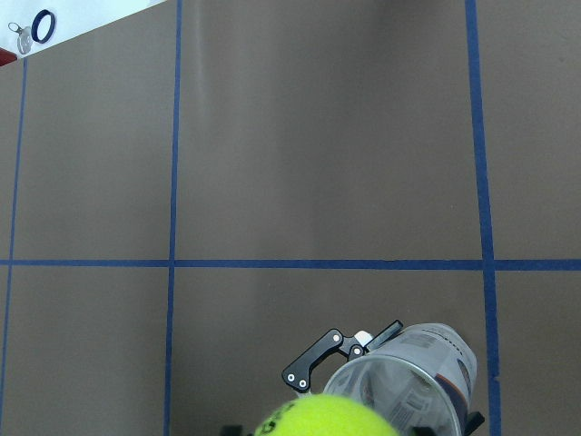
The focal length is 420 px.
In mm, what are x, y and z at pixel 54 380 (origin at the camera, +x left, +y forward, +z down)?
(389, 688, 270)

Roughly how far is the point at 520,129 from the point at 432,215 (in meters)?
0.113

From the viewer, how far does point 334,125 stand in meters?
0.486

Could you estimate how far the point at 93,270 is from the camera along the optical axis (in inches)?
26.18

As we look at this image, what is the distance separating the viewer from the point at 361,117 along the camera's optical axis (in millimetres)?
470

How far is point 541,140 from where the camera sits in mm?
384

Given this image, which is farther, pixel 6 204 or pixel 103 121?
pixel 6 204

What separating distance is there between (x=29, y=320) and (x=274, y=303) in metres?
0.506

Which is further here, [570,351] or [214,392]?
[214,392]

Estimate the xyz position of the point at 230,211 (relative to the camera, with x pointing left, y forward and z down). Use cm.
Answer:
(7.9, 54.7, -0.7)

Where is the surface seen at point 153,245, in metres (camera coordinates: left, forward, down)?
(0.198, 0.606, 0.042)

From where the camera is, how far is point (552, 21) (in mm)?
388

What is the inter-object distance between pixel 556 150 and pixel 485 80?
0.313 ft

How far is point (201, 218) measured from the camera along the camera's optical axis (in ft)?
1.864

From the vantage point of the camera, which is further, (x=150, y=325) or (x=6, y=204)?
(x=6, y=204)

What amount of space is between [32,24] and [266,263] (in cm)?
93.9

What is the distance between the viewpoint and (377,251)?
0.448m

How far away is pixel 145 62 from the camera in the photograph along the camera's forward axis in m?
0.649

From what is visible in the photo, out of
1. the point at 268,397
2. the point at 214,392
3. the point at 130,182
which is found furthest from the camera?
the point at 130,182

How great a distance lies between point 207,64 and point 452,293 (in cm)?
43.7

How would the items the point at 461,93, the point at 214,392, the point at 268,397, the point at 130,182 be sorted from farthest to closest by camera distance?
the point at 130,182
the point at 214,392
the point at 268,397
the point at 461,93

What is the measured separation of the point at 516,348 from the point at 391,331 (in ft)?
0.402

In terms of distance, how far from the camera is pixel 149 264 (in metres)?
0.607
